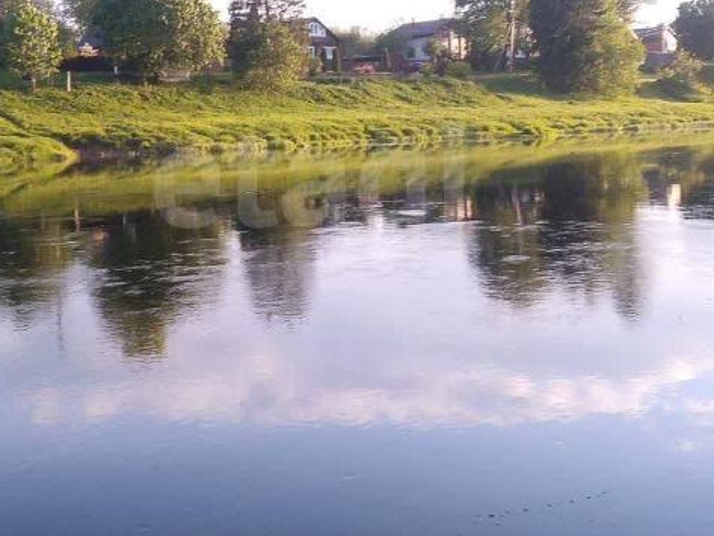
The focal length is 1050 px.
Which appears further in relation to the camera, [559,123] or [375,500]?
[559,123]

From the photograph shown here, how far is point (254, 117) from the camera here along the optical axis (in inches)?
2579

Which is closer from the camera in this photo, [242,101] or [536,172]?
[536,172]

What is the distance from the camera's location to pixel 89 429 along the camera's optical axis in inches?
430

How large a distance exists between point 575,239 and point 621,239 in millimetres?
943

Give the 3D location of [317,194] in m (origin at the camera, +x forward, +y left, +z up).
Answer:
(33.98, 1.28, 2.42)

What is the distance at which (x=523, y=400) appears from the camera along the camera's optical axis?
38.1 feet

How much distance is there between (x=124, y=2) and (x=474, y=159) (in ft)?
106

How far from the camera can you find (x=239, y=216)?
28.1 m

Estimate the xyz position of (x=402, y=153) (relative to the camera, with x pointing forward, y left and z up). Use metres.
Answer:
(54.51, -2.36, 6.01)

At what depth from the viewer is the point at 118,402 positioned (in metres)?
11.8

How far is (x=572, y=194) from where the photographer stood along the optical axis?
32.1 metres

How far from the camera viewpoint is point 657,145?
55990mm

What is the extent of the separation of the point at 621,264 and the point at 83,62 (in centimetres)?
6445

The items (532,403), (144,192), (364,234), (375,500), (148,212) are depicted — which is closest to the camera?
(375,500)

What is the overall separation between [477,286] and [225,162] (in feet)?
108

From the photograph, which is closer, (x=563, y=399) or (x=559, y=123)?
(x=563, y=399)

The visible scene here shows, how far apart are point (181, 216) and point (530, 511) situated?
20747 mm

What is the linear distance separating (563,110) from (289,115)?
2105 centimetres

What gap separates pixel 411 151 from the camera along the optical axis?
55644 mm

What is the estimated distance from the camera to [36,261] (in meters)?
21.2

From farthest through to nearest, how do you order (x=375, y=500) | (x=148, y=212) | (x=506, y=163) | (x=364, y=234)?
(x=506, y=163) > (x=148, y=212) > (x=364, y=234) > (x=375, y=500)

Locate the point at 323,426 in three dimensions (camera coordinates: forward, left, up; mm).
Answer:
(10916, 347, -1621)
